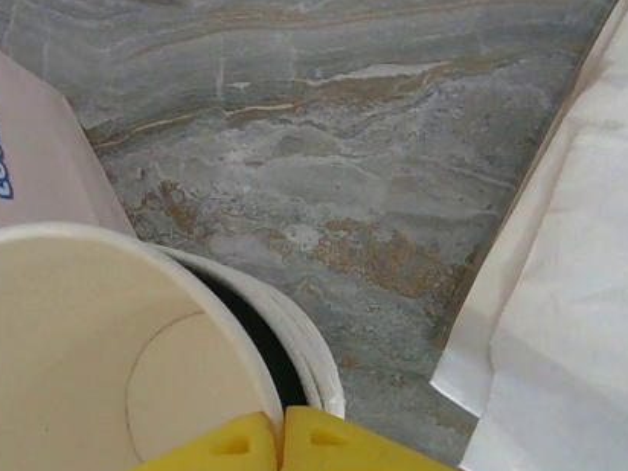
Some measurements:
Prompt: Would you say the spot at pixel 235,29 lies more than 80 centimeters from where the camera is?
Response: No

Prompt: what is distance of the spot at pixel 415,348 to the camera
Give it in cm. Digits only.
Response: 28.7

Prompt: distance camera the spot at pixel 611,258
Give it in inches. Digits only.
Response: 10.1

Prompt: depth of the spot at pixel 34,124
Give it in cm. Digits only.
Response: 24.7

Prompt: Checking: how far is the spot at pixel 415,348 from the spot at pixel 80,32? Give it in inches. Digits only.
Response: 10.0

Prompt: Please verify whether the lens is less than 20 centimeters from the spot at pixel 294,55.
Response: No

